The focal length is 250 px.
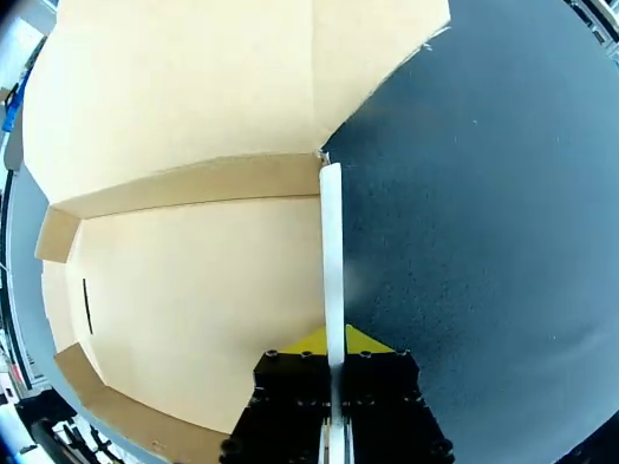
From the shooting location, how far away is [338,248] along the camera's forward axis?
0.229ft

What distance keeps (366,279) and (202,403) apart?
0.124 metres

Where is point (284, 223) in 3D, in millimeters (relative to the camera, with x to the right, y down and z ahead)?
(-12, -4, 112)

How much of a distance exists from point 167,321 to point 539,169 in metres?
0.239

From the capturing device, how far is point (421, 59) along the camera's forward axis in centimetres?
11.6

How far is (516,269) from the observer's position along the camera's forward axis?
9.6 centimetres

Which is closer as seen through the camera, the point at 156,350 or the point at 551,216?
the point at 551,216

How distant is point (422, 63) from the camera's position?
115 mm

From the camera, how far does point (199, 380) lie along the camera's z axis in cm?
11.6

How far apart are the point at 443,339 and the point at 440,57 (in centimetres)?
16.8

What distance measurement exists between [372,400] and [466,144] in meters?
0.126

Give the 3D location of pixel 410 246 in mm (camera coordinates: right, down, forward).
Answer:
(46, 6, 108)

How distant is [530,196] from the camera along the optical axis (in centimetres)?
9.7

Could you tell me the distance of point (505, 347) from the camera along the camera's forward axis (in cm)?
9.2

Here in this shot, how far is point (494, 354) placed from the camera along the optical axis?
93 millimetres

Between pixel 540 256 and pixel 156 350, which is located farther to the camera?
pixel 156 350

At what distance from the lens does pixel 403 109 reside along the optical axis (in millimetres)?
114

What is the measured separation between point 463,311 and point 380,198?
0.069 m

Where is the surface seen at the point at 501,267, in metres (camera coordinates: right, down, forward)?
(0.097, 0.017, 0.098)

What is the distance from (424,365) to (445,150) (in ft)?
0.361
